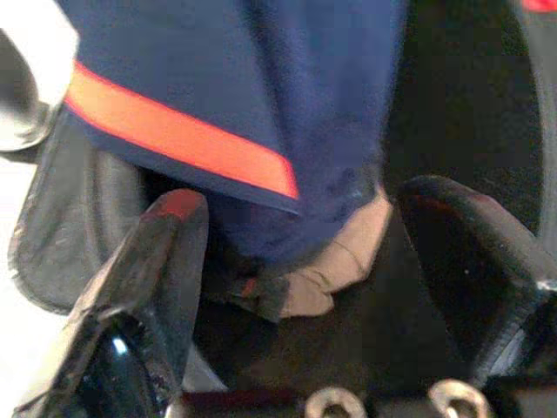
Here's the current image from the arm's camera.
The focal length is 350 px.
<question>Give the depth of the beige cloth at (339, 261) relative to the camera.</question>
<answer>Around 12.4 in</answer>
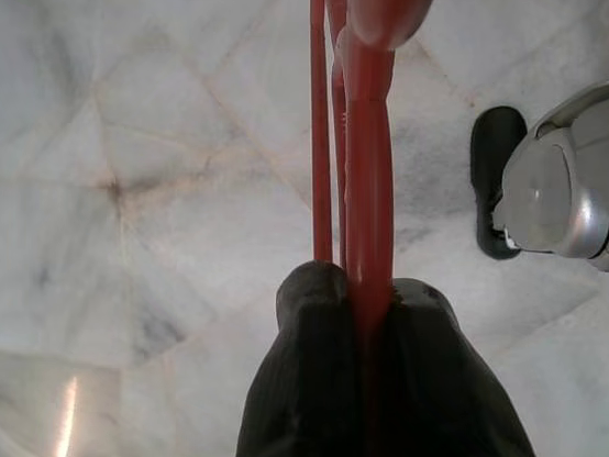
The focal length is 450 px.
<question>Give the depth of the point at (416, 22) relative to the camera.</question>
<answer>Around 2.4 in</answer>
